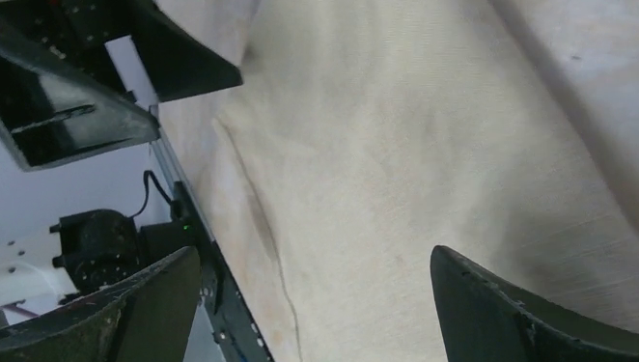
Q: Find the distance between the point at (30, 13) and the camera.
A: I'd estimate 25.4 centimetres.
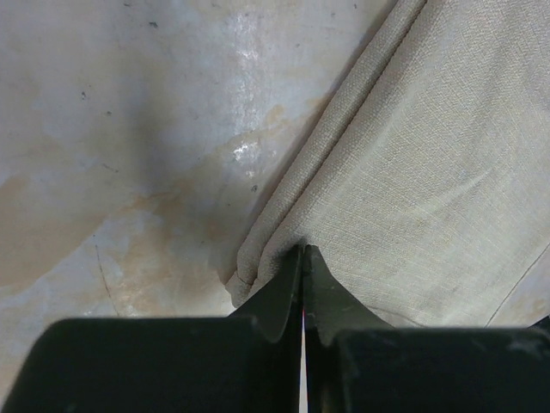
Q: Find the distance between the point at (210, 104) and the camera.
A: I'd estimate 10.6 centimetres.
